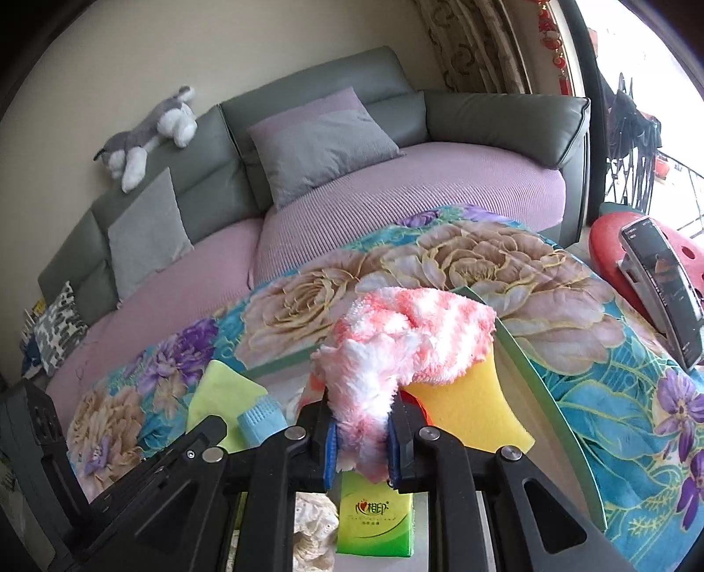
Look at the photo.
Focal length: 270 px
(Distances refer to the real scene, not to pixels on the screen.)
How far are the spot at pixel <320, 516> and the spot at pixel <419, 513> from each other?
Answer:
6.6 centimetres
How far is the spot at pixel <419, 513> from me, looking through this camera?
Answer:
13.9 centimetres
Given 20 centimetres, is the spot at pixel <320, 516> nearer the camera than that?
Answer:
yes
